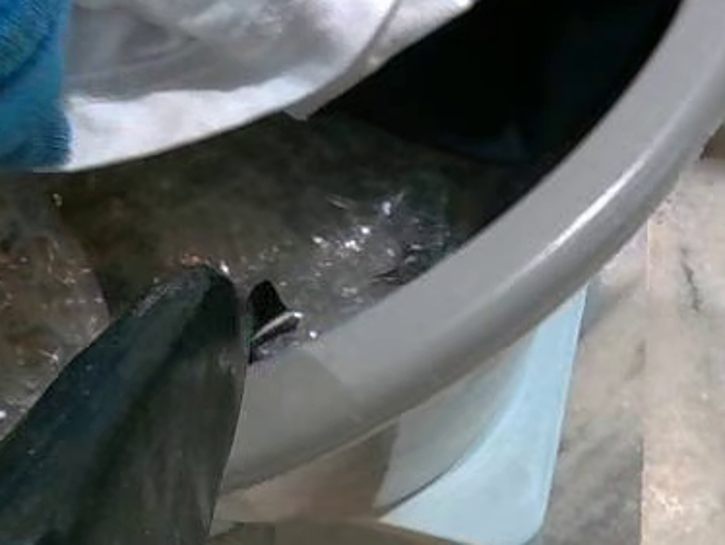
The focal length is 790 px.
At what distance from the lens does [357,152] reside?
7.83 inches

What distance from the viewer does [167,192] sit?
0.591 ft

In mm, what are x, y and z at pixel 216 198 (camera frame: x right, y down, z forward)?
(-33, -17, 184)

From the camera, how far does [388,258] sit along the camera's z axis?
0.189m

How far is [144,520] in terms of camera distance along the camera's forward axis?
69 mm

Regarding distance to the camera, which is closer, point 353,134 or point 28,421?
point 28,421

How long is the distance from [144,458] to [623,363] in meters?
0.619

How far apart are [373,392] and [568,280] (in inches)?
1.44

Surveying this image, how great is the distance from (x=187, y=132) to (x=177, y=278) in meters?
0.050

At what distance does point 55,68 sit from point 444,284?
63mm

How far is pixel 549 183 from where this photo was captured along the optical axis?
0.126 metres

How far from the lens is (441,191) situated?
0.644 feet

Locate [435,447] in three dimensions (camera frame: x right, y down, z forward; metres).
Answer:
(0.034, 0.079, 0.344)

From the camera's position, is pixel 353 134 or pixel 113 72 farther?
pixel 353 134

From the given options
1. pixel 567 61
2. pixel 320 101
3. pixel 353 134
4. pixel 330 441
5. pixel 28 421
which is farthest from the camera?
pixel 353 134

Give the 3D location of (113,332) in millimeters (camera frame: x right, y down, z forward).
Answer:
(-25, 6, 79)

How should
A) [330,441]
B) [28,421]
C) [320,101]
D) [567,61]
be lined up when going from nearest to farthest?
[28,421], [330,441], [320,101], [567,61]

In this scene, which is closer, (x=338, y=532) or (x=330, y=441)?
(x=330, y=441)

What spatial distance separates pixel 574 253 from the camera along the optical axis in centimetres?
12.3

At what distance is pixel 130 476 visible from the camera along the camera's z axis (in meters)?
0.066

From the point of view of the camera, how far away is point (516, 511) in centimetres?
37.4

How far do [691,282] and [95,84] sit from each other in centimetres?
61.9

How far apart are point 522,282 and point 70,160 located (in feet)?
0.252
